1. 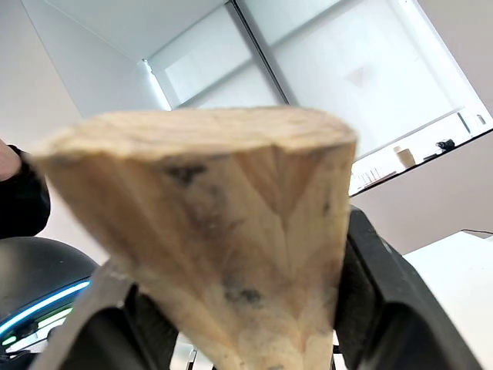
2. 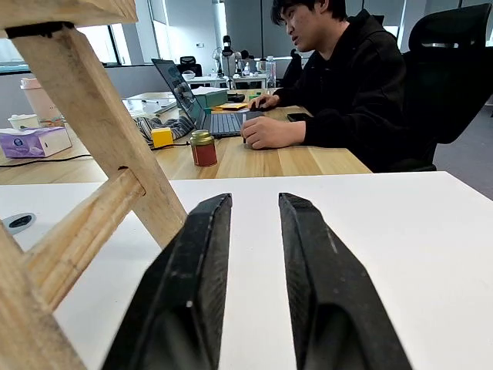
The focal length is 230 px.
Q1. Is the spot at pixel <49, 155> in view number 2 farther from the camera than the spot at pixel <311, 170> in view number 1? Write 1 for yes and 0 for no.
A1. 1

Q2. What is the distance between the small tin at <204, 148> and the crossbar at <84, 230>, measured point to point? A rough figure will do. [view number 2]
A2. about 16 inches

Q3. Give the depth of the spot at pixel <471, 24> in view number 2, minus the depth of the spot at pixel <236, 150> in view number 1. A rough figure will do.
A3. 29 inches

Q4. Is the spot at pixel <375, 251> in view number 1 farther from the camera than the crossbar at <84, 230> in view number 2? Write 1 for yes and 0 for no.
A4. 0

